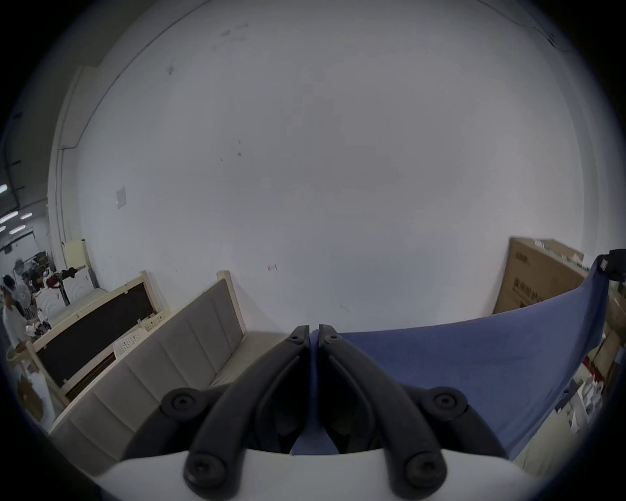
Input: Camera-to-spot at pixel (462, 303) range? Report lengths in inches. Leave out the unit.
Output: 29.6
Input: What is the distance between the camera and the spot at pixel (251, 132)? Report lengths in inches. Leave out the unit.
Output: 27.1
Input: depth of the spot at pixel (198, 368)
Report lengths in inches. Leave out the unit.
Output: 22.7
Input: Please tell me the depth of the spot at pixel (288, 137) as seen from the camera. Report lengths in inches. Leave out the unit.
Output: 26.6
